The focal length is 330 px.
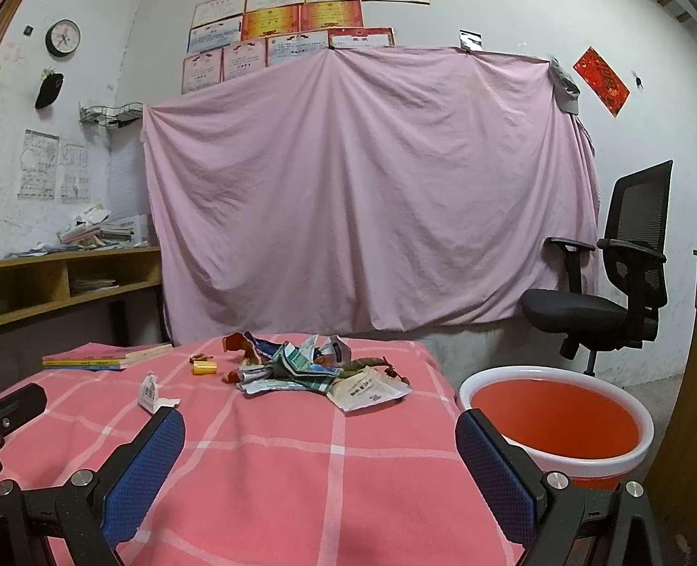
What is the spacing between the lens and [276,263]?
3.864ft

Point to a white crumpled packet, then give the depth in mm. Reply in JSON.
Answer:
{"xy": [152, 392], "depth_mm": 245}

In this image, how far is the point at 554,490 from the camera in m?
0.056

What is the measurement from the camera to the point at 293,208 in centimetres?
116.2

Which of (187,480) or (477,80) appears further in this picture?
(477,80)

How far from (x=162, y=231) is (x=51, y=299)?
556 millimetres

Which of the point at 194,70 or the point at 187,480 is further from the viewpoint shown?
the point at 194,70

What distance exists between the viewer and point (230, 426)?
23.4cm

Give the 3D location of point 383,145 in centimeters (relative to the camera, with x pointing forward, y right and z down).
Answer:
(112.2, 13.5, -51.1)

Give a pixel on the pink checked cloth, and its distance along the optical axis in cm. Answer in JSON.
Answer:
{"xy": [319, 480], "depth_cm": 17.4}

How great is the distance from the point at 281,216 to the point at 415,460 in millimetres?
1076

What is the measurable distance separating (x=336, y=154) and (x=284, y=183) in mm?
218

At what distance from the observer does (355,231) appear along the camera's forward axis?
3.689ft

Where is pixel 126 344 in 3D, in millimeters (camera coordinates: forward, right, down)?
(1249, -1043, 270)

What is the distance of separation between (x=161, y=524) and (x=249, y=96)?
4.531 feet

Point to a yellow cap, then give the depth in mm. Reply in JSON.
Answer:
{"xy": [204, 368], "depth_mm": 348}

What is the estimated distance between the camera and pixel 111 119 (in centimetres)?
107.7

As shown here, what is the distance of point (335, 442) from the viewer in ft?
0.691

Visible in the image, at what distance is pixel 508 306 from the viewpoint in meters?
1.152

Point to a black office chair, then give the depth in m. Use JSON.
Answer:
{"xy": [576, 312], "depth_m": 0.728}

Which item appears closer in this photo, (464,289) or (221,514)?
(221,514)
